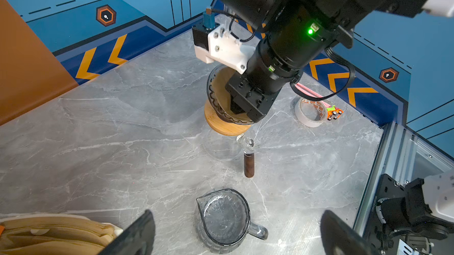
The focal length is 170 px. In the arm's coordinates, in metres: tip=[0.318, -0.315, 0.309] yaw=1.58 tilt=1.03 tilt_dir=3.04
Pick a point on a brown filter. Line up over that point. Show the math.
Brown filter: pixel (219, 84)
Going straight down, the gripper lands at: (210, 232)
Offset right in the picture ≈ -0.009 m, after correcting for the viewing angle (in raw pixels, the point is right of the landing spot)
Offset up in the picture ≈ 0.189 m
Picture right, in the arm's axes = (cos(yaw), sin(yaw)) = (cos(1.58), sin(1.58)) = (-0.009, 1.000)
Picture up, in the arm's axes = (-sin(yaw), cos(yaw)) = (-1.000, -0.009)
Move = offset right · picture right + offset up · picture up = -0.009 · (-0.009, 1.000) + 0.189 · (-1.000, -0.009) = (-0.189, -0.011) m
Target = tip + move = (0.318, -0.315) + (-0.189, -0.011) = (0.129, -0.326) m
Distance to move = √((-0.189)² + (-0.011)²) = 0.189 m
Lined up already (within 0.02 m)? 0.189 ≥ 0.02, so no
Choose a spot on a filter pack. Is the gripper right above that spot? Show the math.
Filter pack: pixel (53, 237)
Going straight down, the gripper lands at: (210, 232)
Offset right in the picture ≈ -0.218 m
Offset up in the picture ≈ -0.006 m
Picture right, in the arm's axes = (cos(yaw), sin(yaw)) = (cos(1.58), sin(1.58)) = (-0.009, 1.000)
Picture up, in the arm's axes = (-sin(yaw), cos(yaw)) = (-1.000, -0.009)
Move = offset right · picture right + offset up · picture up = -0.218 · (-0.009, 1.000) + (-0.006) · (-1.000, -0.009) = (0.008, -0.218) m
Target = tip + move = (0.318, -0.315) + (0.008, -0.218) = (0.326, -0.533) m
Distance to move = √(0.008² + (-0.218)²) = 0.218 m
Lined up (within 0.02 m)? 0.218 ≥ 0.02, so no
